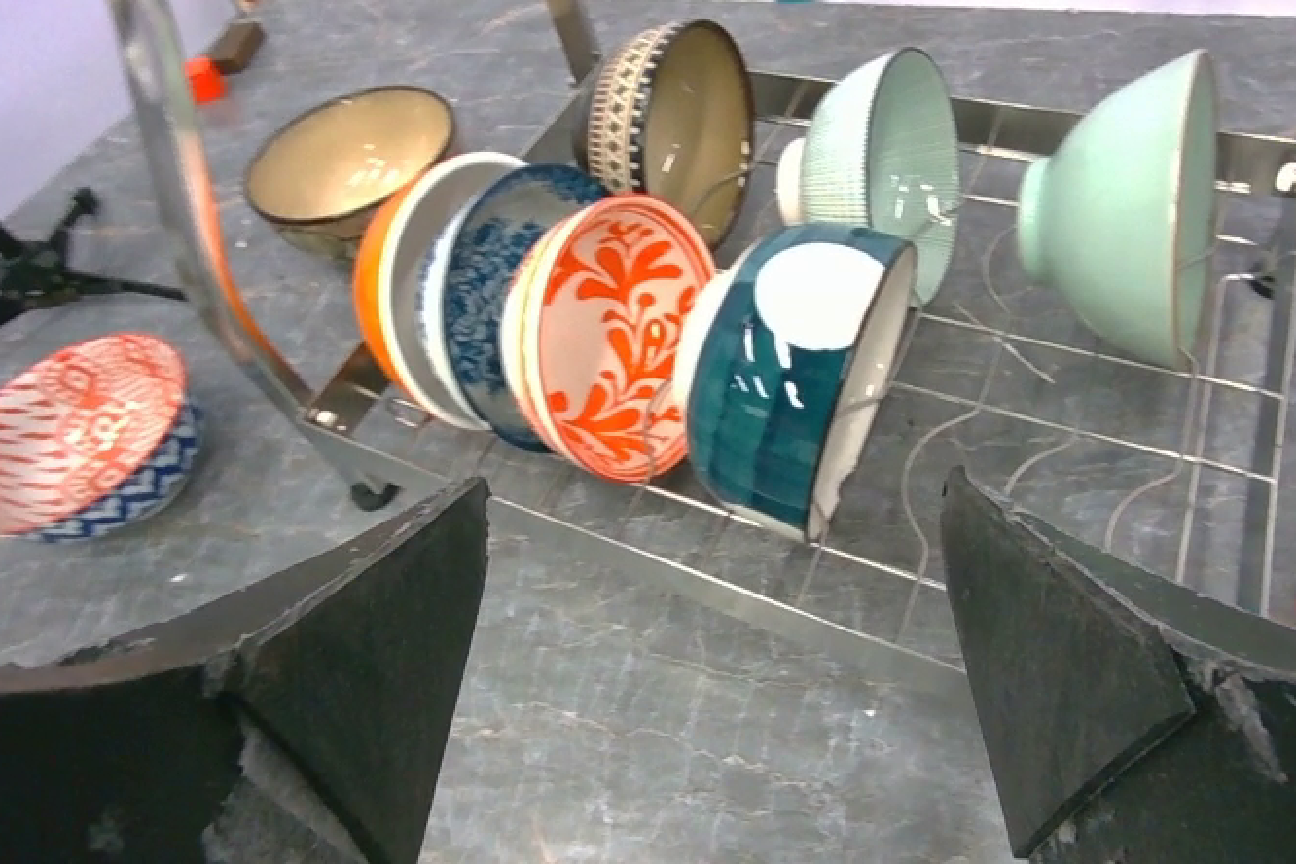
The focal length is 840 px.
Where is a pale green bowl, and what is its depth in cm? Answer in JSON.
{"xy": [1117, 193], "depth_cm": 29.0}
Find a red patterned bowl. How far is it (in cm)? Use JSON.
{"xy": [63, 436], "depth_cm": 44.4}
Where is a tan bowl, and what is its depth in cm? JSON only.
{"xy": [362, 143], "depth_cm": 54.0}
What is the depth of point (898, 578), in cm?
35.1
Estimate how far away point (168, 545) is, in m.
0.421
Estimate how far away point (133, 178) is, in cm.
64.1
